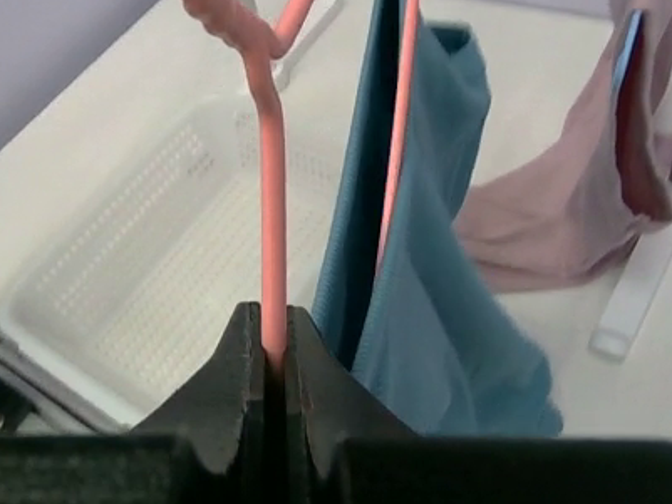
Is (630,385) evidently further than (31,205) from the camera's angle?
No

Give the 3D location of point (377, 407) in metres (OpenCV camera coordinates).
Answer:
(0.005, 0.021, 0.088)

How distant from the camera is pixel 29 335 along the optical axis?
0.589 meters

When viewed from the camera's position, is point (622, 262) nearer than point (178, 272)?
Yes

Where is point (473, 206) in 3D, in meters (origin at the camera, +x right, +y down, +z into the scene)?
(0.143, -0.048, 0.700)

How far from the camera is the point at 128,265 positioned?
0.713m

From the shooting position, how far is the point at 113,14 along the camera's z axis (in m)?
1.048

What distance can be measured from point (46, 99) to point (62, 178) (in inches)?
8.98

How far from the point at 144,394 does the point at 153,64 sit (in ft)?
1.770

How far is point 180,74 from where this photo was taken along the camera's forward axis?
36.80 inches

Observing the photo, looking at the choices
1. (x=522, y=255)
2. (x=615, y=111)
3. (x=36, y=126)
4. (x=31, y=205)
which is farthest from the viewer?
(x=36, y=126)

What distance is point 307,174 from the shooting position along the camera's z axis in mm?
723

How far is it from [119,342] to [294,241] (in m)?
0.214

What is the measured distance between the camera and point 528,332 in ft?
2.020

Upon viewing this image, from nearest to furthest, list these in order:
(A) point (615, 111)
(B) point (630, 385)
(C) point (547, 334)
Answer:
(A) point (615, 111), (B) point (630, 385), (C) point (547, 334)

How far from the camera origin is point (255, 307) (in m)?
0.137

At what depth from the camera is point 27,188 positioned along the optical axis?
0.850 meters

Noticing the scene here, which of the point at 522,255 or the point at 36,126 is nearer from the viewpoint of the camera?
the point at 522,255

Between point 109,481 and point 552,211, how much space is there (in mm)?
680

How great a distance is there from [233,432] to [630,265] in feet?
1.986

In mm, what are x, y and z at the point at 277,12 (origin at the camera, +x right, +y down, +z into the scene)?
(-90, -365, 984)

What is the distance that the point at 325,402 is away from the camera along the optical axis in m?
0.089
